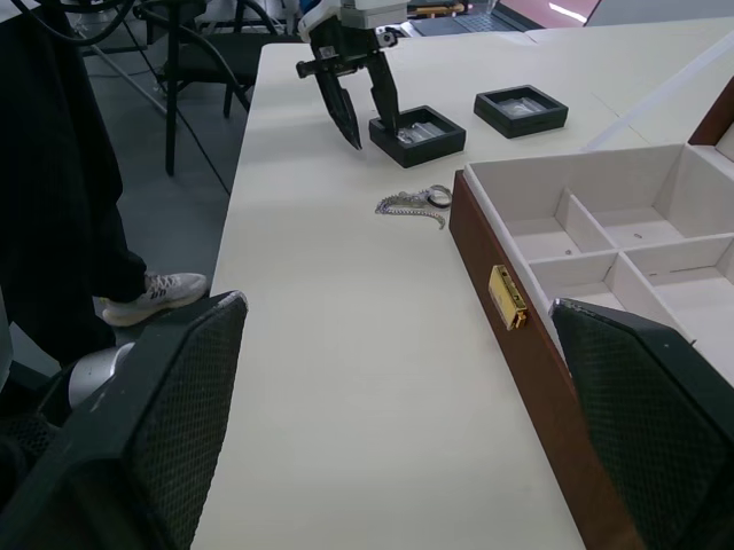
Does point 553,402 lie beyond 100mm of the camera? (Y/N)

Y

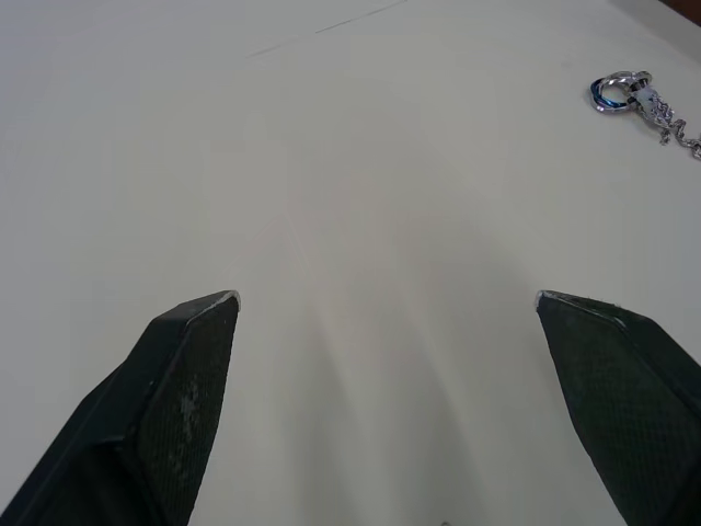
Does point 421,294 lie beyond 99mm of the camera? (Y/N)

Y

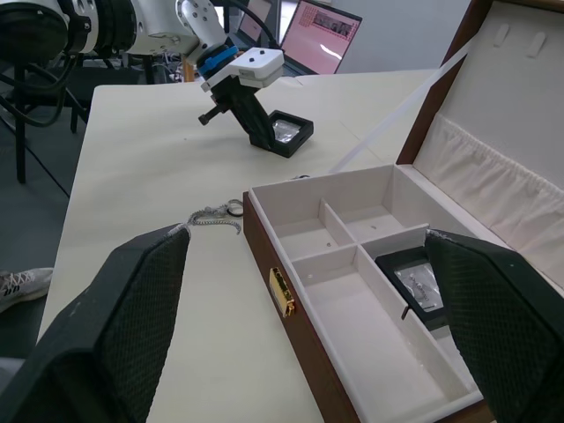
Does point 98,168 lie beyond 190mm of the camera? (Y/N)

Y

